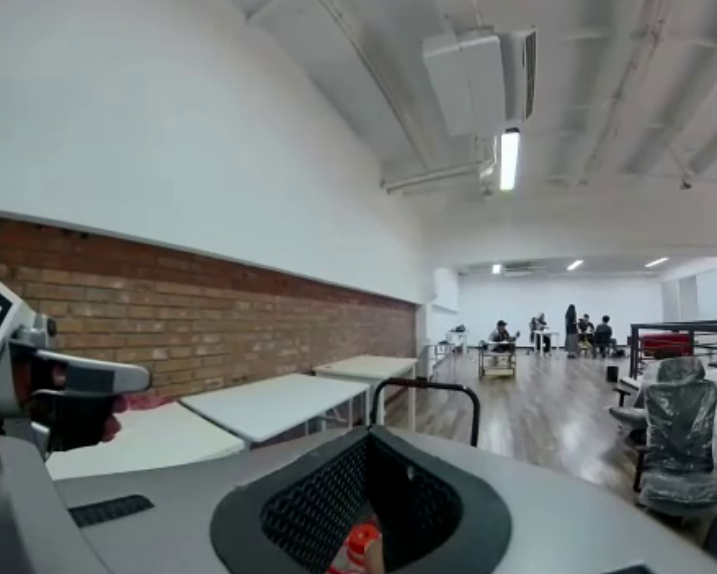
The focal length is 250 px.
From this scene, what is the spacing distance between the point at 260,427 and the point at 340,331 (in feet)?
4.771

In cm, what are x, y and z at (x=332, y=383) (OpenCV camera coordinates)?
(-15.6, 56.5, 137.2)

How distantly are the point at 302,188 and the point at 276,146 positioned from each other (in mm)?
331

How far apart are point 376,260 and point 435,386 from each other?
174.9 cm

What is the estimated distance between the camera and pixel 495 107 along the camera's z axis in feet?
5.070

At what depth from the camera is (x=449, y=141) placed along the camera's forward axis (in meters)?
2.700

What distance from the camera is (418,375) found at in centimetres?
408.1

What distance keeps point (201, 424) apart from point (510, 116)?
2831mm

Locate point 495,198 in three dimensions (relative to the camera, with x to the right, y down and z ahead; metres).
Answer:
(2.317, -1.542, 3.777)

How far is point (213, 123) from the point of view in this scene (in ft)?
3.427

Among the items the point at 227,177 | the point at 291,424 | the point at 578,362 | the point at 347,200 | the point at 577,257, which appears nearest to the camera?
the point at 291,424

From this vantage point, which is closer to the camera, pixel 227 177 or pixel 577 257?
pixel 227 177

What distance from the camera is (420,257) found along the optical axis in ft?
13.568

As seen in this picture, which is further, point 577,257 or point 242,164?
point 577,257

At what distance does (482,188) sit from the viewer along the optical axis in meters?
3.033

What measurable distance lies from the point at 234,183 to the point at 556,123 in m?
3.406

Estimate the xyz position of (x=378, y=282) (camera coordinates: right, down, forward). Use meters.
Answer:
(0.210, -0.054, 2.618)

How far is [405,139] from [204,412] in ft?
9.914

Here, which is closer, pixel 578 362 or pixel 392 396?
pixel 392 396

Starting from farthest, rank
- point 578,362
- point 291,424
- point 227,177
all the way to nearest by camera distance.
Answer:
point 578,362 > point 227,177 > point 291,424

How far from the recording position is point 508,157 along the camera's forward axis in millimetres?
2210

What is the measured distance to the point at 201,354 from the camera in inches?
42.47

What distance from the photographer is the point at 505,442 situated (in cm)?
173.9
